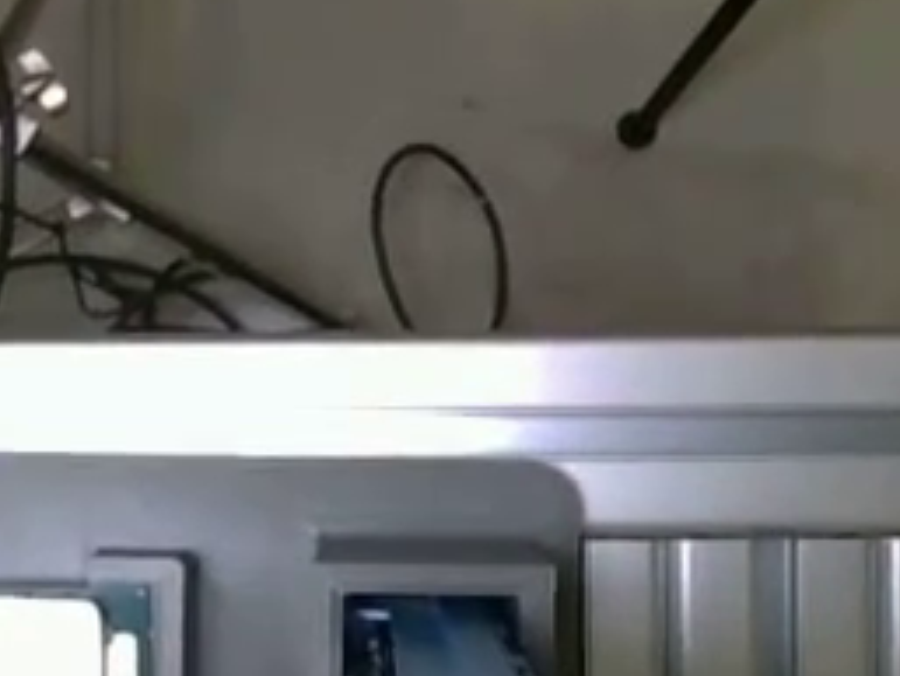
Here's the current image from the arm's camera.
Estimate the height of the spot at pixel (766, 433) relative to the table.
0.0 cm
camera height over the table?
25.7 cm
